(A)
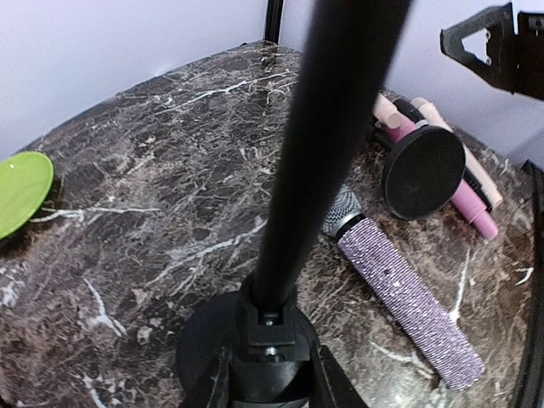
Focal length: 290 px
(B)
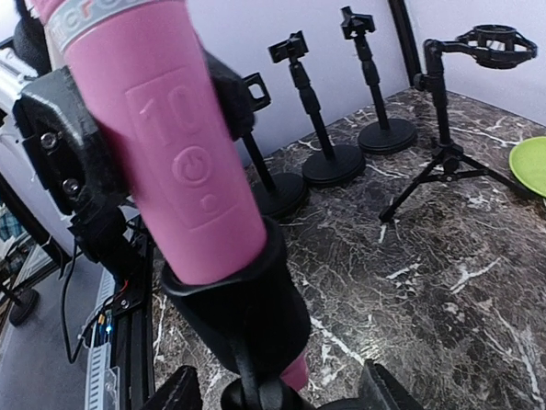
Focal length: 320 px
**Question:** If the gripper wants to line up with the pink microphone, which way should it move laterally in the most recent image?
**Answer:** Left

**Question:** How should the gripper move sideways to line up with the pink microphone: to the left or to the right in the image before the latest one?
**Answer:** Right

